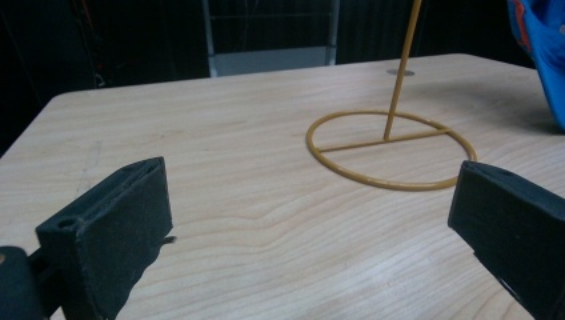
[request] what depth is the point at (x=456, y=36) at
Answer in cm.
[reply] 133.6 cm
[request] Let me check the distance from the point at (x=456, y=36) to the point at (x=213, y=291). Answer in cm.
[reply] 159.2 cm
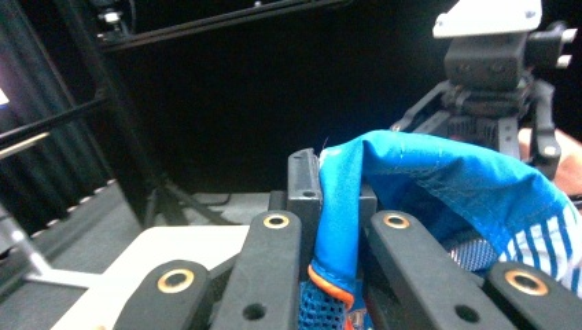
[request] what depth is the point at (x=159, y=156) at
Answer in cm.
[reply] 154.0 cm
[request] Let me check the distance from the point at (x=415, y=257) to the point at (x=173, y=150). Answer in cm.
[reply] 170.9 cm
